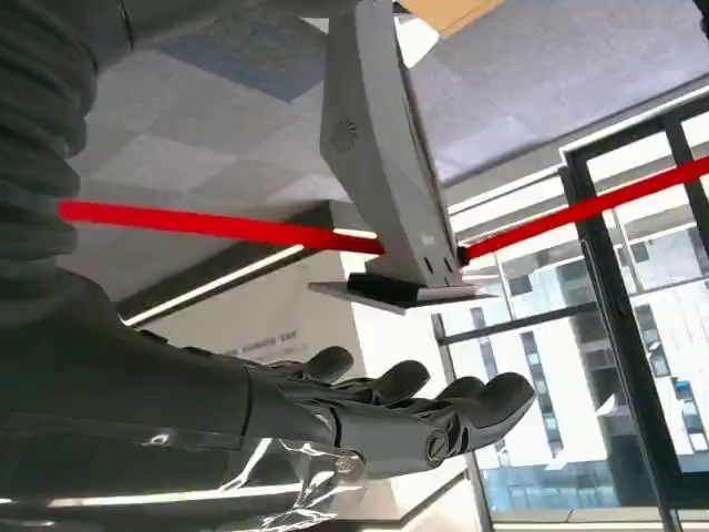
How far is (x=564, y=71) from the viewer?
7.792 feet

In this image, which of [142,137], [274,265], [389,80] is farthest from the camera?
[274,265]

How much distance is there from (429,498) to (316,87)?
2969 mm

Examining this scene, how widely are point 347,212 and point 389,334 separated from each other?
1006 millimetres

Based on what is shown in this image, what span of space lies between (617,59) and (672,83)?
0.72 m

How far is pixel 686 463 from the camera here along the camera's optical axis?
302.8 centimetres

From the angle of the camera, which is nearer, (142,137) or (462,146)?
(142,137)

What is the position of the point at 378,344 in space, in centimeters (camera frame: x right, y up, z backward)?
(18.6, -58.6, -359.5)

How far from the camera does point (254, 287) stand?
429.5 centimetres

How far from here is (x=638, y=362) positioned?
3214 millimetres

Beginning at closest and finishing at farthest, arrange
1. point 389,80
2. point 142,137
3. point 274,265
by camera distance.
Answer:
point 389,80 → point 142,137 → point 274,265

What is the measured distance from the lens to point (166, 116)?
2132 millimetres

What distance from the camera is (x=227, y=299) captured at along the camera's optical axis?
4545 millimetres

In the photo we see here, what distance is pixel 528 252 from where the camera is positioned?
12.971ft

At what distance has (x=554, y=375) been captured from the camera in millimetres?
3784

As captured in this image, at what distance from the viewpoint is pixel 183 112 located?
2114 mm

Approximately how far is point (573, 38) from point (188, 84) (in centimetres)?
167.7

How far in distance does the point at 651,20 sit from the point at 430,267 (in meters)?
1.79

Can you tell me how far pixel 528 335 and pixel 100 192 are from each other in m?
3.25

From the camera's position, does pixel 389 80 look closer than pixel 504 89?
Yes

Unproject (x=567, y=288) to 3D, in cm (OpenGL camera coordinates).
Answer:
(171.9, -18.3, -370.9)

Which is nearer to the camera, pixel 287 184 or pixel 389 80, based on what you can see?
pixel 389 80

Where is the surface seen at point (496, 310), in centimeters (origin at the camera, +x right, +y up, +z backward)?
(125.6, -39.5, -411.6)
